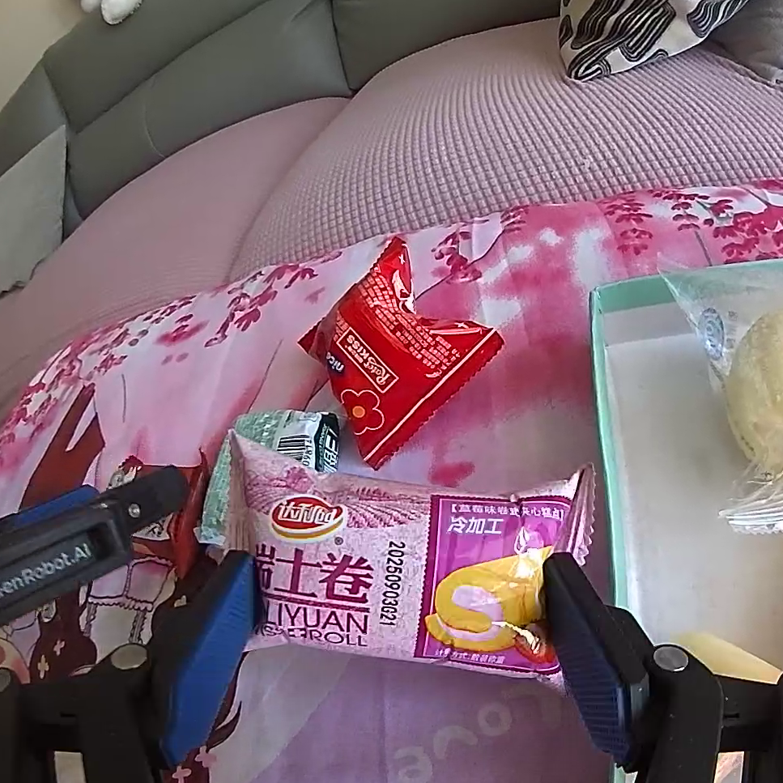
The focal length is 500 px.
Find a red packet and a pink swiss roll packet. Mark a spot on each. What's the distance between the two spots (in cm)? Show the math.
Red packet: at (393, 364), depth: about 18.9 cm
Pink swiss roll packet: at (401, 567), depth: about 10.7 cm
Offset across the image: about 5.4 cm
Depth offset = 18.9 - 10.7 = 8.2 cm
Distance = sqrt(offset across the image^2 + depth offset^2) = sqrt(5.4^2 + 8.2^2) = 9.8 cm
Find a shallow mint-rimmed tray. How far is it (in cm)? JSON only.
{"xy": [603, 421], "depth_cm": 14.4}
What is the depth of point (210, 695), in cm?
7.9
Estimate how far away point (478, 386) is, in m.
0.205
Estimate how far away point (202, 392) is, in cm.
28.1
